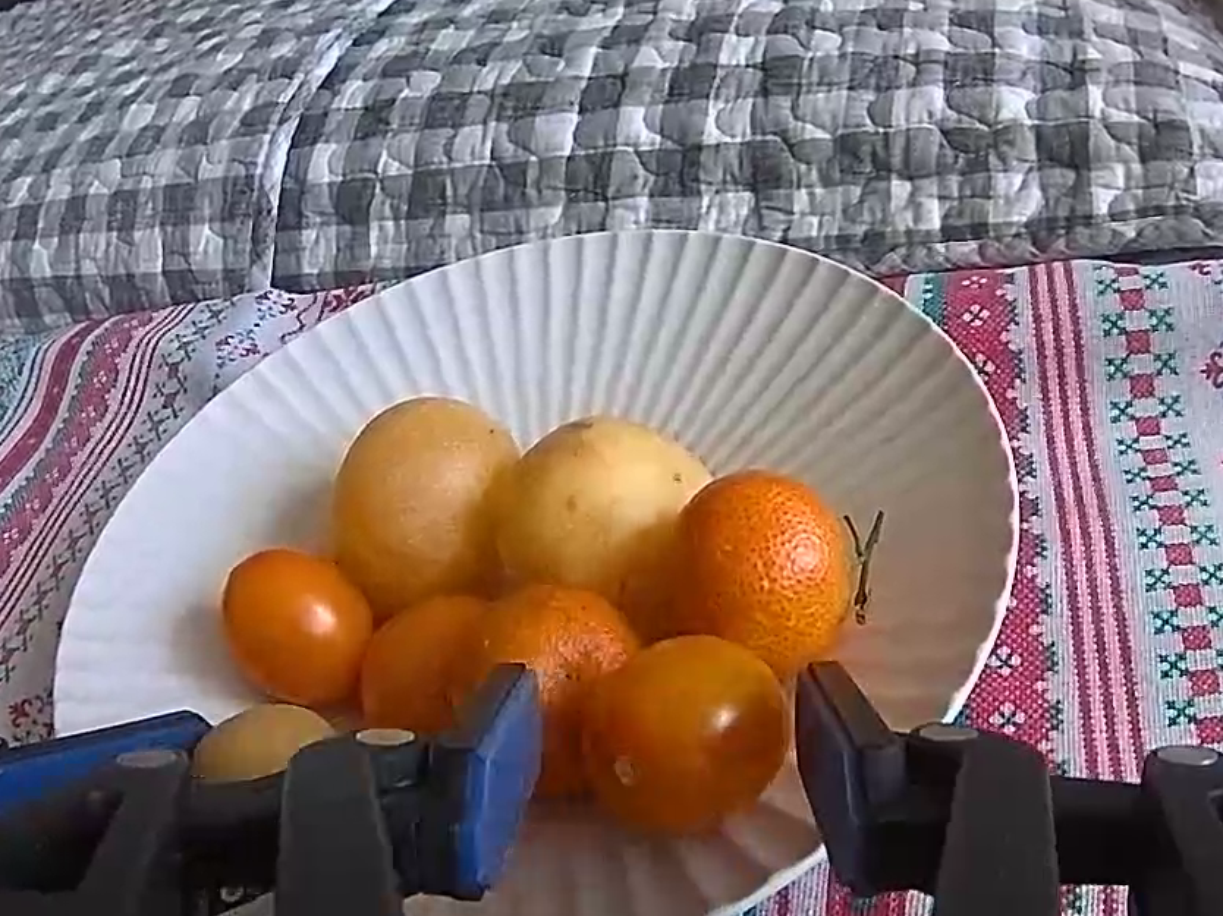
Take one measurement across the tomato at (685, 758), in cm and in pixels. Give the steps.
Real size: about 3.1 cm
Opposite edges: (685, 636), (685, 833)
Size in the image = 833 - 636 = 197 px
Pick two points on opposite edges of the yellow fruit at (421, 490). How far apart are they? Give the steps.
Real size: about 4.8 cm
Opposite edges: (395, 612), (441, 399)
Size in the image = sqrt((441 - 395)^2 + (612 - 399)^2) = 218 px
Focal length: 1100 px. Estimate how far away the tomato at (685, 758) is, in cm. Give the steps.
Depth = focal length * real size / size in the image = 1100 * 3.1 / 197 = 17.3 cm
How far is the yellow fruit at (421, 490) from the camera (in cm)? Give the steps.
Depth = focal length * real size / size in the image = 1100 * 4.8 / 218 = 24.2 cm
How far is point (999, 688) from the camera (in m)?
0.21
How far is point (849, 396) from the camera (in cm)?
24.4
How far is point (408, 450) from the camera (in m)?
0.23
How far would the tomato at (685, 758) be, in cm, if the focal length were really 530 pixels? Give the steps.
Depth = focal length * real size / size in the image = 530 * 3.1 / 197 = 8.3 cm
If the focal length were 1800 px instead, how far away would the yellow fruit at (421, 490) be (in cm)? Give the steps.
Depth = focal length * real size / size in the image = 1800 * 4.8 / 218 = 39.6 cm
